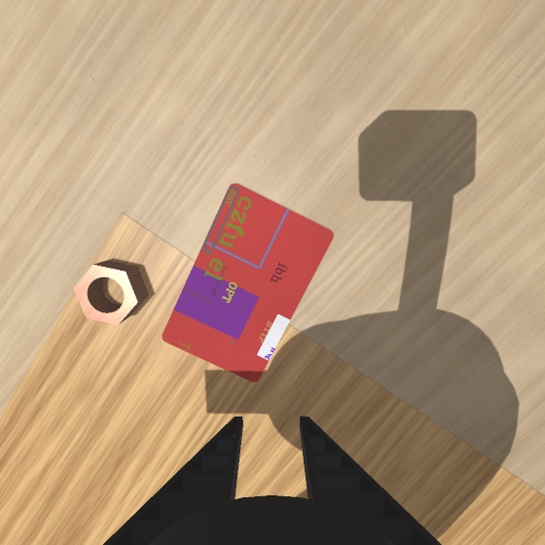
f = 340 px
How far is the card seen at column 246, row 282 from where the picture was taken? About 16.4 cm
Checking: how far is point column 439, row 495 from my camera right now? About 18.4 cm
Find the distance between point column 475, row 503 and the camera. About 18.5 cm
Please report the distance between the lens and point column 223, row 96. About 15.0 cm
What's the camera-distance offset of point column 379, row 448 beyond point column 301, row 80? About 3.1 cm
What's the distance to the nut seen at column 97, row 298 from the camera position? About 16.1 cm
